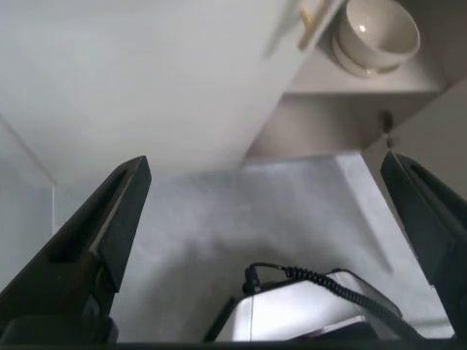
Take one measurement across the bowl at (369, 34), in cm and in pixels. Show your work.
Physical size ≈ 14.4 cm
Opposite edges: (338, 34), (418, 34)
Apparent size = 418 - 338 = 80 px
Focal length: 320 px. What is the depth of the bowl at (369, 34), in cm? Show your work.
Distance = focal length × physical size / apparent size = 320 × 14.4 / 80 = 57.6 cm
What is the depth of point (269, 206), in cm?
88.1
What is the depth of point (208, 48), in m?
0.36
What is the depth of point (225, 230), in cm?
82.6
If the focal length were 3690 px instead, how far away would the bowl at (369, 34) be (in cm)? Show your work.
Distance = focal length × physical size / apparent size = 3690 × 14.4 / 80 = 664.2 cm
